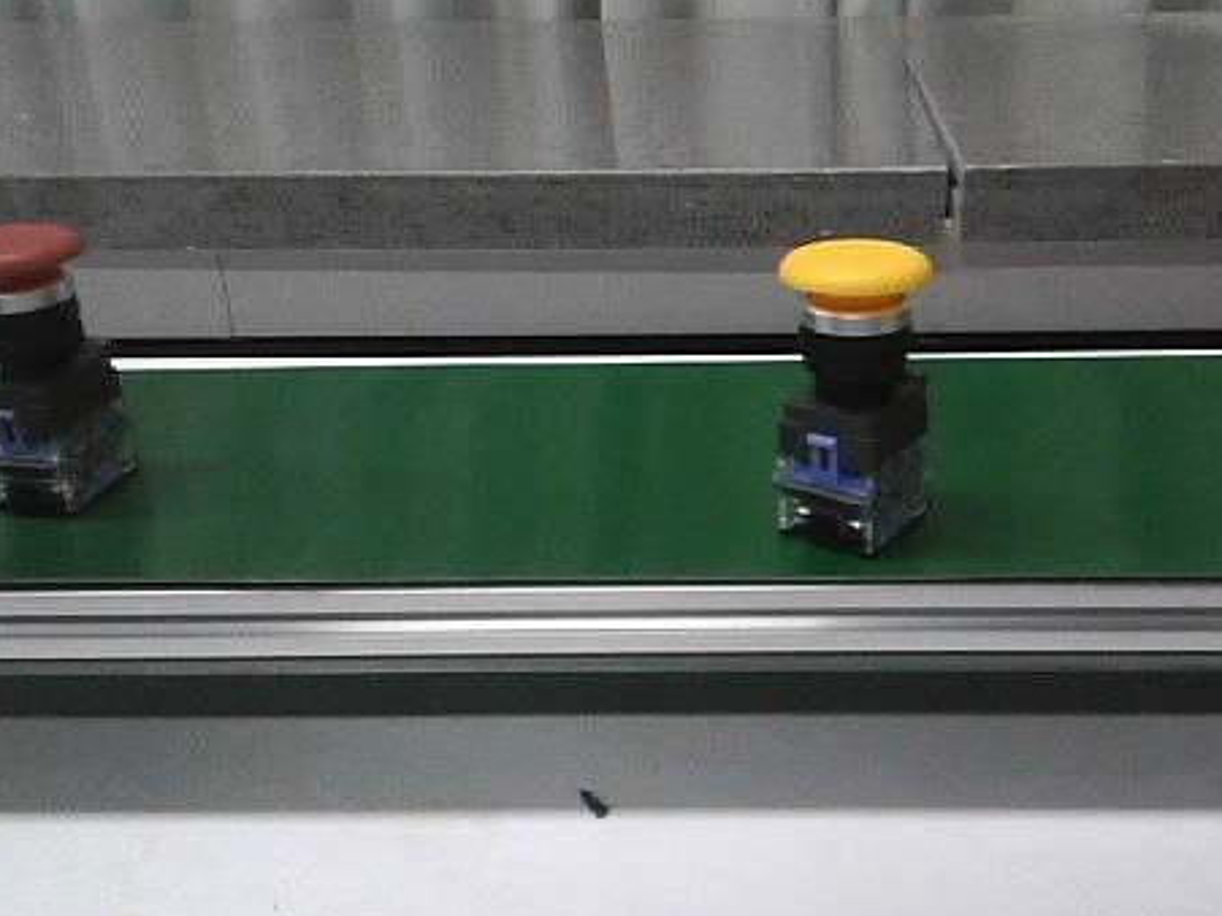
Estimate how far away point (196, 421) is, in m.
0.436
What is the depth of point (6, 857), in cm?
34.8
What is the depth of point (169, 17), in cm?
129.6
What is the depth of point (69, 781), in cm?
37.5
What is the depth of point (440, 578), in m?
0.342
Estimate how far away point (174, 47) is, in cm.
130.7
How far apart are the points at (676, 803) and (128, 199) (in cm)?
47.0
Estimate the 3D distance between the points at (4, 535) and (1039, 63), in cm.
112.4
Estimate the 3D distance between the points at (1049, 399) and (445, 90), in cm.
99.6
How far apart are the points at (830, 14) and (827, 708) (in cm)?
94.2
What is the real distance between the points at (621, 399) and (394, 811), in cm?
15.4
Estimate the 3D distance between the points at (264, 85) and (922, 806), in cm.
117.0
